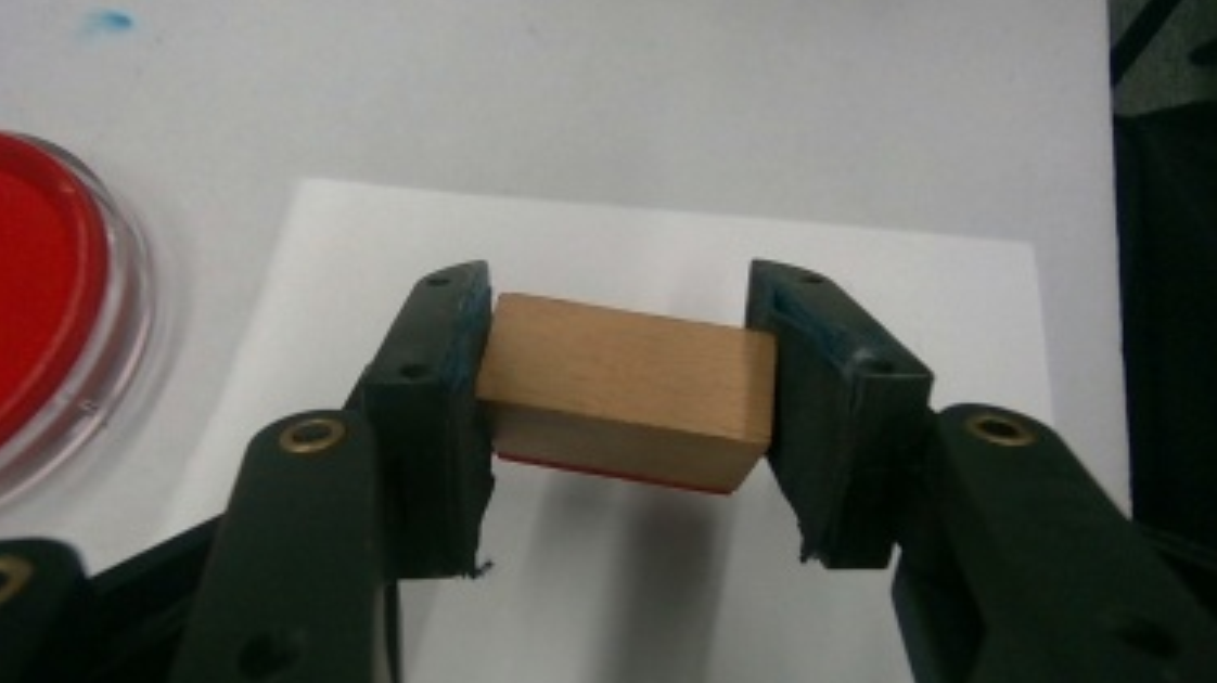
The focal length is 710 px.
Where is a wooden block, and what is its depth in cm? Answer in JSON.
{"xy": [623, 391], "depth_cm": 8.9}
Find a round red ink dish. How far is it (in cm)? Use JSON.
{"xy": [24, 310], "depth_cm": 12.6}
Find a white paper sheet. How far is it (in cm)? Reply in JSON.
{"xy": [645, 635], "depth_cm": 11.3}
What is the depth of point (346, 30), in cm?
16.2
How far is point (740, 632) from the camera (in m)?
0.113
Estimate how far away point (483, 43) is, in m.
0.159
